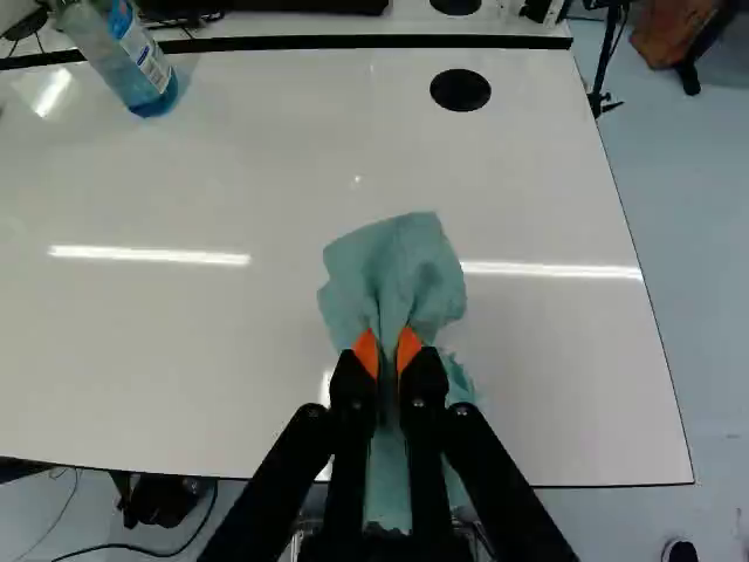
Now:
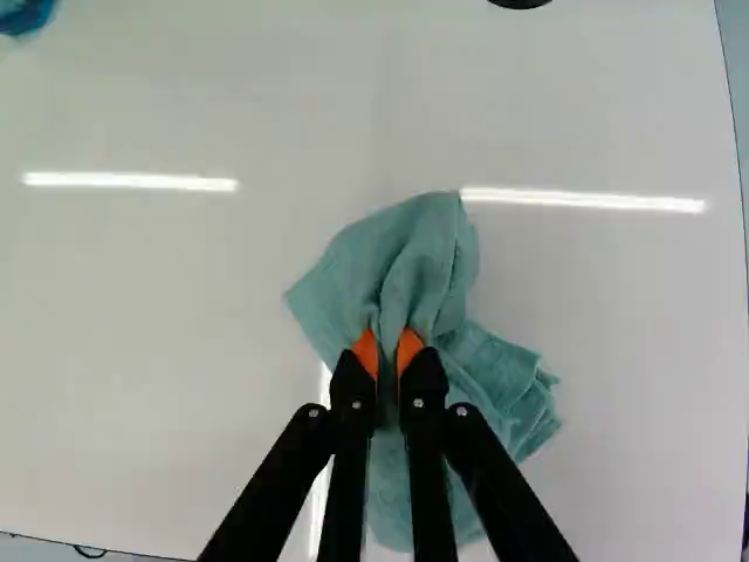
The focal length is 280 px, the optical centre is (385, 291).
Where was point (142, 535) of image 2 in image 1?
[182, 452]
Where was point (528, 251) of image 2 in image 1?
[477, 248]
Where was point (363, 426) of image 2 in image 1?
on the gripper
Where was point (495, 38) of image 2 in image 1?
[448, 134]
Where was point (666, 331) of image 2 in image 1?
[579, 299]
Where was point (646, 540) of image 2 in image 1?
[598, 464]
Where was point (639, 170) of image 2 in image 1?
[544, 202]
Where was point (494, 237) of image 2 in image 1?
[454, 240]
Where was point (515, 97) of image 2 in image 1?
[462, 164]
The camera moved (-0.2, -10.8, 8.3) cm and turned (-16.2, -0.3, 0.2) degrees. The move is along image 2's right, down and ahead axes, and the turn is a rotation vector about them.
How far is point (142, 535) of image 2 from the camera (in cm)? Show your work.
In image 1: (182, 452)
Lens distortion: too large to triangulate
Depth ~ 19.4 cm
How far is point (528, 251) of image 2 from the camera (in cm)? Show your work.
In image 1: (477, 248)
Lens distortion: small
Without the rotation = (477, 248) rotated by (16.2, 0.3, -0.2) degrees = (487, 160)
Shift in y = 160 - 251 = -91 px
Pixels from centre = 160 - 291 = -131 px
Depth = (focal length * move down - pixels from centre * move ahead) / shift = (280 * (-10.8) - (-131) * 8.3) / (-91) = (-3024 - (-1087.3)) / (-91) = -1936.7 / (-91) = 21.3 cm
